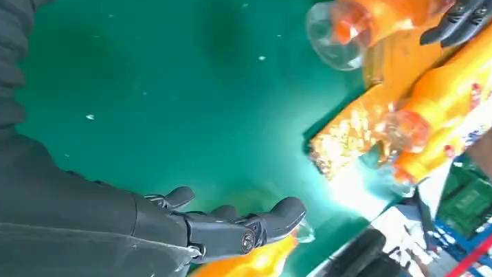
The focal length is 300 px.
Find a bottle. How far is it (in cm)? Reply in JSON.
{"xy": [456, 86], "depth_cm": 38.0}
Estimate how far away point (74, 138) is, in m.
0.231
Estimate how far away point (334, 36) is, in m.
0.249
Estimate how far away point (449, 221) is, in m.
2.264
